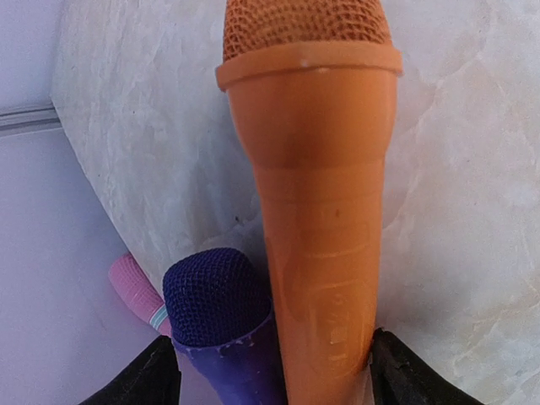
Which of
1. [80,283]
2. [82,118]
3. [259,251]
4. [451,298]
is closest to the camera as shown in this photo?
[451,298]

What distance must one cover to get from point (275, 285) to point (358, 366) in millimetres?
43

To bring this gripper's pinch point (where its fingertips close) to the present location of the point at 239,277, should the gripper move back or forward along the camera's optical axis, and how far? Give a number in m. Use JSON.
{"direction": "forward", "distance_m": 0.024}

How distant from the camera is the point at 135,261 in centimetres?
23.8

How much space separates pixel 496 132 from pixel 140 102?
0.194m

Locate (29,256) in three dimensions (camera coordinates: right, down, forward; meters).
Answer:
(-0.238, 0.052, 0.225)

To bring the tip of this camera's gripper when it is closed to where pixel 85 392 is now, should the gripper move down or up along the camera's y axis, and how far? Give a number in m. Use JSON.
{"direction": "down", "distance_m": 0.096}

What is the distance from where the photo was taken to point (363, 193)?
7.0 centimetres

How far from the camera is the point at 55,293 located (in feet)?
0.702

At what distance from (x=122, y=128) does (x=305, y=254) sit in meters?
0.188

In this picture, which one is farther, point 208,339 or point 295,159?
point 208,339

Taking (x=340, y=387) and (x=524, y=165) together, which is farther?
(x=340, y=387)

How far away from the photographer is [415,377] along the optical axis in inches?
2.45

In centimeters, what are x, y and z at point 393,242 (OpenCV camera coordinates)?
(4.3, 1.4, 9.7)

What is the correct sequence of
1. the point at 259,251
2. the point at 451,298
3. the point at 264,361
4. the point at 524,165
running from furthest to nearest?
1. the point at 259,251
2. the point at 264,361
3. the point at 451,298
4. the point at 524,165

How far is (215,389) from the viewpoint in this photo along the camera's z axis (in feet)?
0.384

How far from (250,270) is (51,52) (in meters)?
0.448

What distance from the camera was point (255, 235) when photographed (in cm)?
13.8

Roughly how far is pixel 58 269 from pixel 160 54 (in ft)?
0.724

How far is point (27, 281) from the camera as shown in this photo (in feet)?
0.674

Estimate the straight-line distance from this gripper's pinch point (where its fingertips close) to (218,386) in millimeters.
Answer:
43

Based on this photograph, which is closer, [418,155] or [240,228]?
[418,155]

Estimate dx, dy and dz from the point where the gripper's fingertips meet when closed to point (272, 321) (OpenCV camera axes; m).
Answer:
(0.000, -0.002, 0.023)

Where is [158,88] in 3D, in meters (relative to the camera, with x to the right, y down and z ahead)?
(-0.068, -0.069, 0.162)

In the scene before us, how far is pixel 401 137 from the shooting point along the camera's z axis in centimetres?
8.8

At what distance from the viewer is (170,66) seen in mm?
151

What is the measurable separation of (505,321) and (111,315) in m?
0.276
